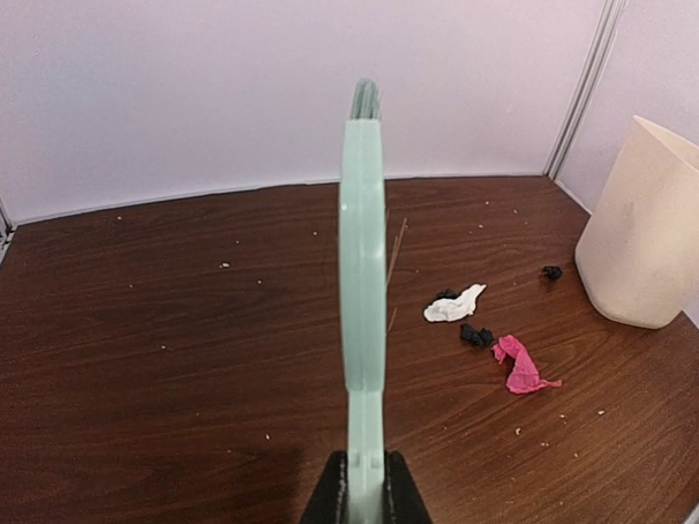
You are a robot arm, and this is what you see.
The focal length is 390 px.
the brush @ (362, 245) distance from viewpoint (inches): 3.2
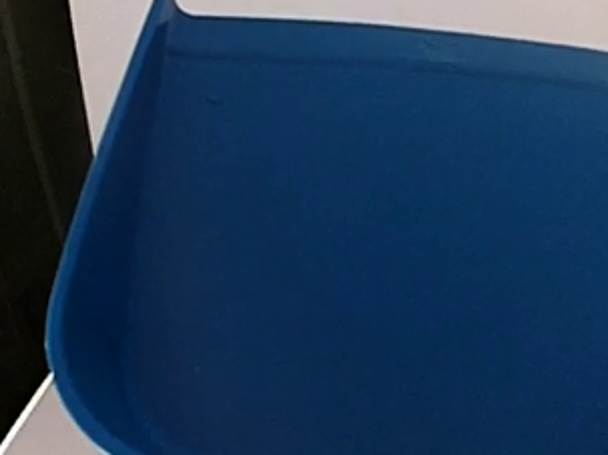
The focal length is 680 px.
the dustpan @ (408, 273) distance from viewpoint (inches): 5.0
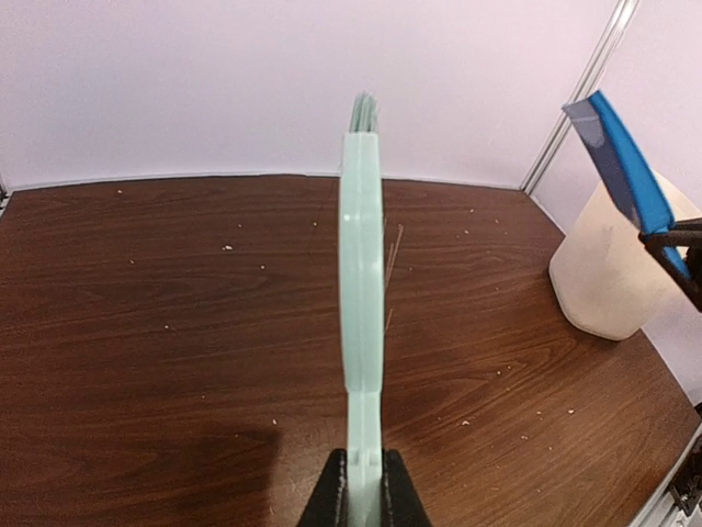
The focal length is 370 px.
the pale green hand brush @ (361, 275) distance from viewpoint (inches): 3.2
